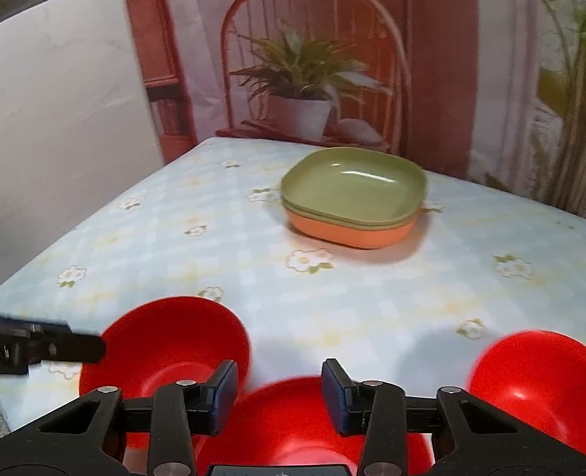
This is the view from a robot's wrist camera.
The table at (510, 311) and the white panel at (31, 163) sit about 115 cm from each other.
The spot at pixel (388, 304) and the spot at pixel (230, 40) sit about 63 cm from each other.
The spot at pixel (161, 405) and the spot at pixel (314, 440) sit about 13 cm from each other.
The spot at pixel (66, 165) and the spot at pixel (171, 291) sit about 88 cm from each other.
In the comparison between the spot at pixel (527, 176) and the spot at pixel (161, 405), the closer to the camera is the spot at pixel (161, 405).
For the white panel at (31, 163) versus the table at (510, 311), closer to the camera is the table.
